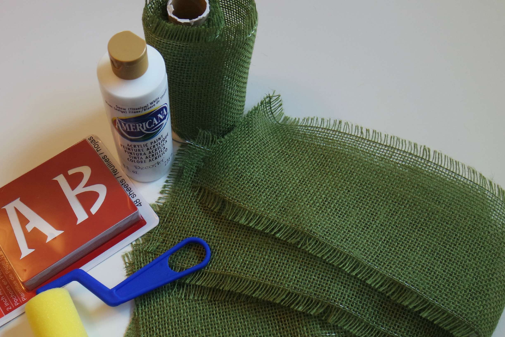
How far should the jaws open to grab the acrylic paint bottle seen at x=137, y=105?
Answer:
5.1 cm
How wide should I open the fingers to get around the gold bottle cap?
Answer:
2.9 cm
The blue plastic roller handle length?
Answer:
15.8 cm
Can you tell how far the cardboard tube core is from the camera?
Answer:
63.0 cm
